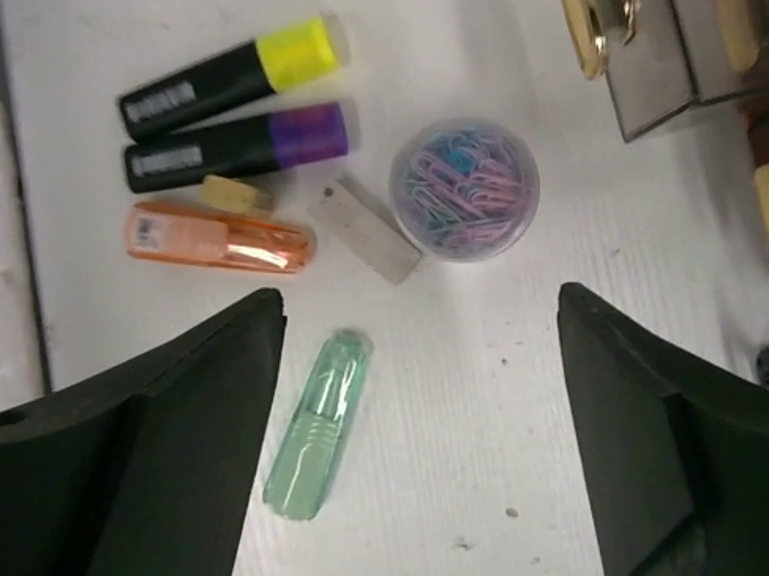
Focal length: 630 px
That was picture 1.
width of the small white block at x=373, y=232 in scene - 1.9 centimetres
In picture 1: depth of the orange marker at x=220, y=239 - 28.5 centimetres
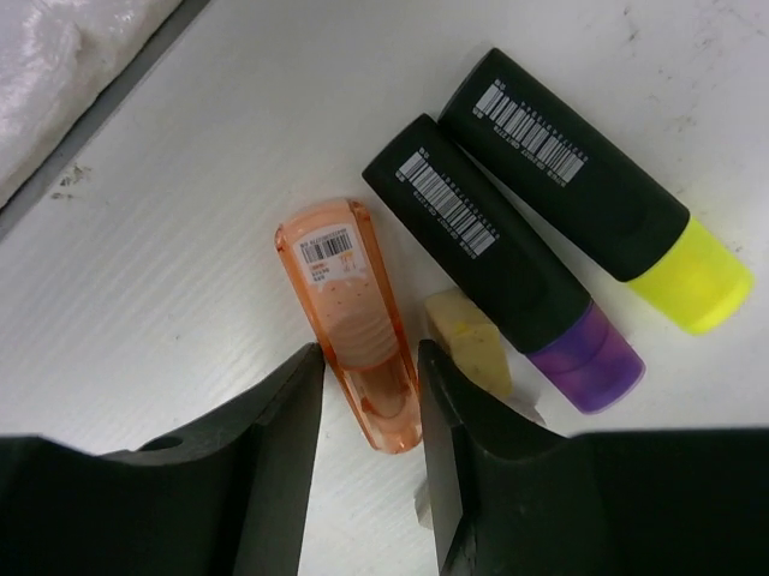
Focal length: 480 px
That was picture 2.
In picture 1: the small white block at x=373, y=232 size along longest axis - 5.4 centimetres
